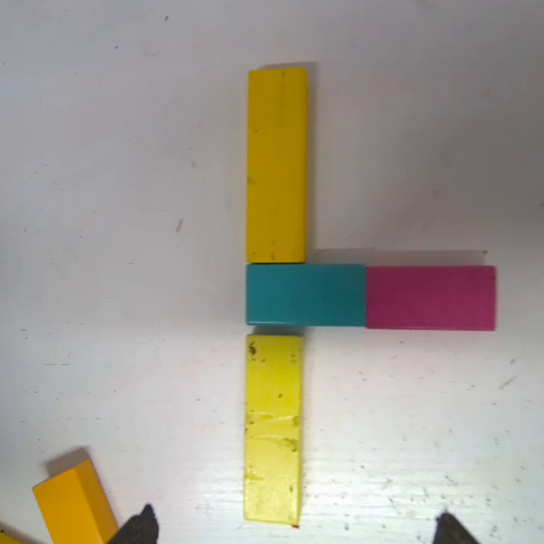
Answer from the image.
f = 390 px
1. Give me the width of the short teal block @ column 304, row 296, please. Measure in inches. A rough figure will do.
1
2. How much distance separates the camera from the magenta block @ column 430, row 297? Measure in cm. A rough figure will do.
18
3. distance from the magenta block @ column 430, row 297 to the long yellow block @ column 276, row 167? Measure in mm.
95
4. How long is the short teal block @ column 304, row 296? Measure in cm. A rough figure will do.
6
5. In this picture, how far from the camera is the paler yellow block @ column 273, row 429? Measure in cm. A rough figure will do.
20
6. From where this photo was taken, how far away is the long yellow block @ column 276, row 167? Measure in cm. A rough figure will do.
19
